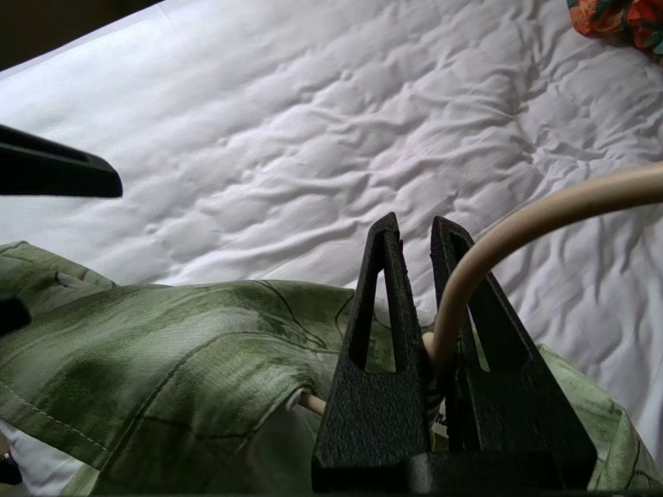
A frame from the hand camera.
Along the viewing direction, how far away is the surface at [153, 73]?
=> About 66.0 cm.
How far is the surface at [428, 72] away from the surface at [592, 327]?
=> The distance is about 41.7 cm.
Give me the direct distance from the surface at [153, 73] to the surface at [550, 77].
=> Just about 57.4 cm.
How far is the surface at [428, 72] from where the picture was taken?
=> It's about 65.6 cm away.
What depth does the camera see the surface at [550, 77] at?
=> Maybe 65.4 cm.
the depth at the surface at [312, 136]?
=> The camera is 62.0 cm from the surface at [312, 136].
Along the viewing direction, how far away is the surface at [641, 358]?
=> It's 48.5 cm away.
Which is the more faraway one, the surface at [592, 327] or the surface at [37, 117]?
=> The more distant is the surface at [37, 117].
